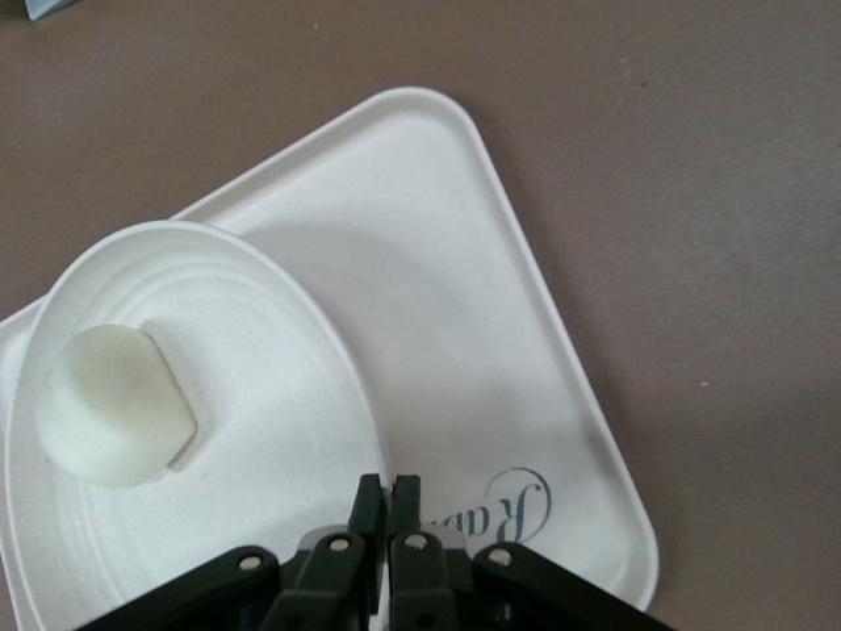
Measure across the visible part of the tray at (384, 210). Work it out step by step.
True size ≈ 20.8 cm
Edge pixels: (301, 141), (656, 571)
Apparent size = sqrt((656 - 301)^2 + (571 - 141)^2) = 558 px
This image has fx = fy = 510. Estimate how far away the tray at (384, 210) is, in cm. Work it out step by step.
Depth = focal length * true size / apparent size = 510 * 20.8 / 558 = 19.0 cm
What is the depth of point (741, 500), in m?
0.169
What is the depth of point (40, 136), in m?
0.280
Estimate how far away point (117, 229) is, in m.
0.261
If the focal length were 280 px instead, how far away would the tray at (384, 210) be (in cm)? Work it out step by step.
Depth = focal length * true size / apparent size = 280 * 20.8 / 558 = 10.4 cm
